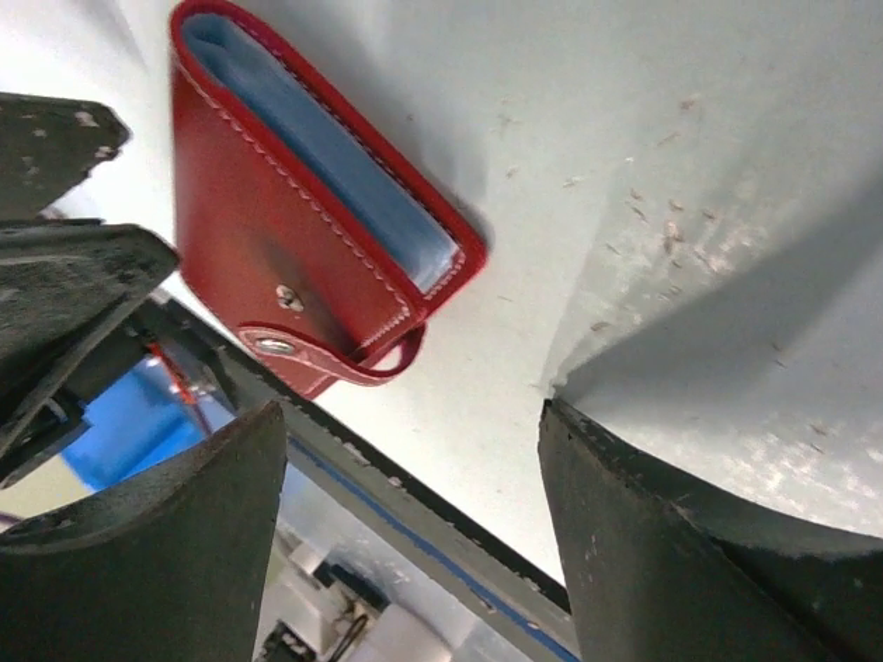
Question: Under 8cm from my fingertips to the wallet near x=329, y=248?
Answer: yes

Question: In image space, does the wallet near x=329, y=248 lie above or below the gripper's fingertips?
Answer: above

